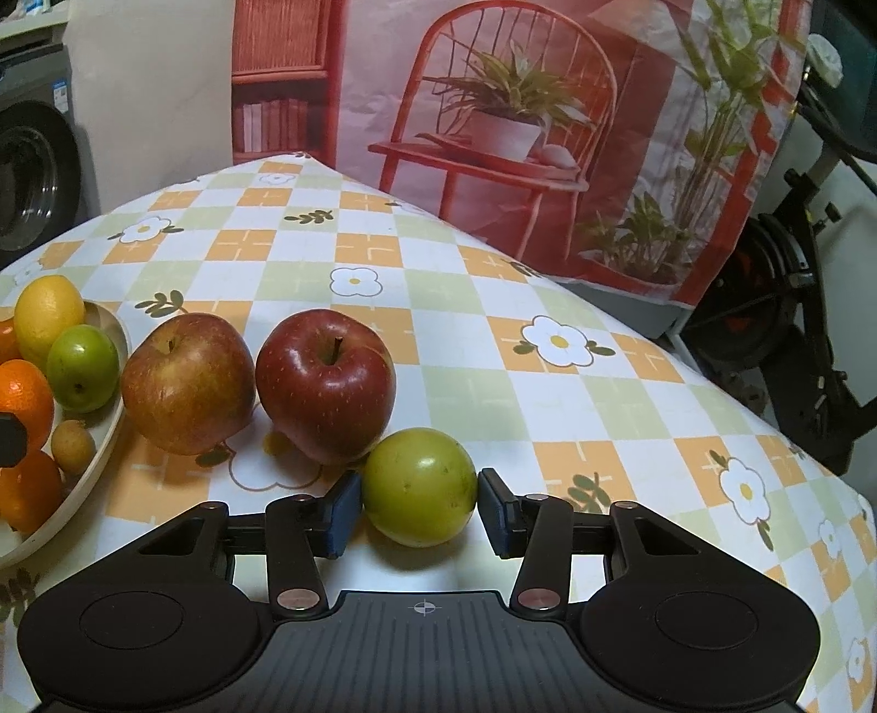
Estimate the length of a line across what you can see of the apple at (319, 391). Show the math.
True size ≈ 5.8 cm
Edges: (284, 434), (371, 329)
Size in the image = √((371 − 284)² + (434 − 329)²) = 136 px
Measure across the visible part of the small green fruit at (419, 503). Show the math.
True size ≈ 4.2 cm
Edges: (419, 427), (419, 548)
Size in the image = 548 − 427 = 121 px
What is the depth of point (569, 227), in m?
0.83
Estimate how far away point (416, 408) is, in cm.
22.3
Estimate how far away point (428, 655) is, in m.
0.05
